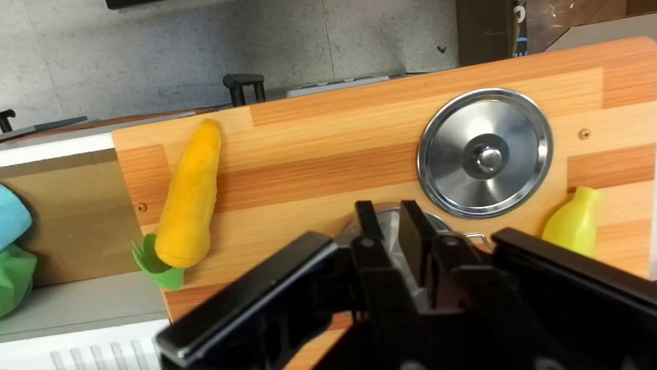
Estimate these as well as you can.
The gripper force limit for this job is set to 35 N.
How far into the scene is the spot at (396, 212), counting from the camera? Reply in plain English. Answer: Roughly 6.1in from the viewpoint.
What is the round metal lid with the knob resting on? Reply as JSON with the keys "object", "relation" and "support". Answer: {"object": "round metal lid", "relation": "on", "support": "wooden surface"}
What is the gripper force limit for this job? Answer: 35 N
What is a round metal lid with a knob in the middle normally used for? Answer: Covering a pot
i need the depth for the wooden counter at (319, 174)
Reply in plain English. Answer: 11.4in.
Along the viewing direction, how far away is the carrot plush toy at (190, 195)? Reply in plain English. Answer: I'd say 10.2in.
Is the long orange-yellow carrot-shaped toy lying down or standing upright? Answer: Lying down
What's the spatial distance between the spot at (250, 185) and the carrot plush toy at (190, 195)? Reply in plain English. Answer: Looks like 1.9in.
